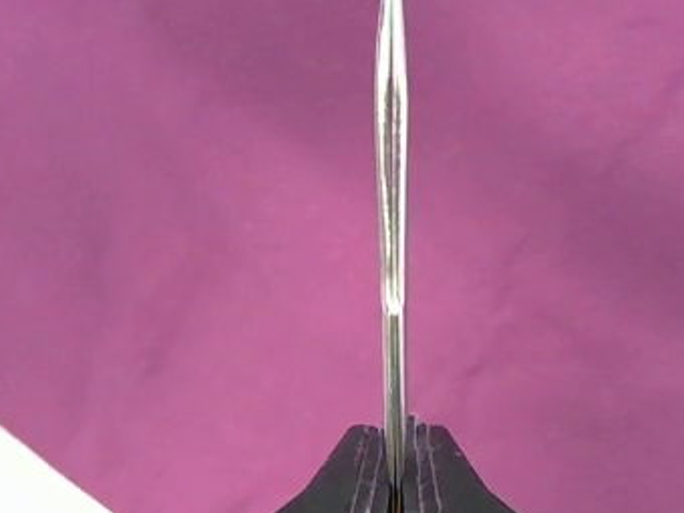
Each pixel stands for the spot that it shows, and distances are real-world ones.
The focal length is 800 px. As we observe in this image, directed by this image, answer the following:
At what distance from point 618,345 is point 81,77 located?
0.765 ft

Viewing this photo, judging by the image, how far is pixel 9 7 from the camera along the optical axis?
336 millimetres

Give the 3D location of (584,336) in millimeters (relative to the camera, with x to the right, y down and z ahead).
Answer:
(88, 29, 281)

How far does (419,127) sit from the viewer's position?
29.0 cm

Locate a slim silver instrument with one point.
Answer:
[393, 151]

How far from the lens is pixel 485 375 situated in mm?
295

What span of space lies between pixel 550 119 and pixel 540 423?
11.1 cm

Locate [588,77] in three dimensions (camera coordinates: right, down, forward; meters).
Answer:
(0.084, -0.061, 0.270)

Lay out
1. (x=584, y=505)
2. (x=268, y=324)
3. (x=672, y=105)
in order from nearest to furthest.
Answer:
(x=672, y=105)
(x=584, y=505)
(x=268, y=324)

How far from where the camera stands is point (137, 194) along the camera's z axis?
330 millimetres

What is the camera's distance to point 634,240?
0.890ft

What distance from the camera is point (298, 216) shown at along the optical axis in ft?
1.02

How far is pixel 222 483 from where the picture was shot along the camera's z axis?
13.38 inches

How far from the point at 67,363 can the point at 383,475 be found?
267 mm

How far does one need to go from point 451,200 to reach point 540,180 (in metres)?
0.03

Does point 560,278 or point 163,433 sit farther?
point 163,433

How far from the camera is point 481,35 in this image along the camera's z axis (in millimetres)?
279

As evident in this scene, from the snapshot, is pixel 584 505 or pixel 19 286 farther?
pixel 19 286
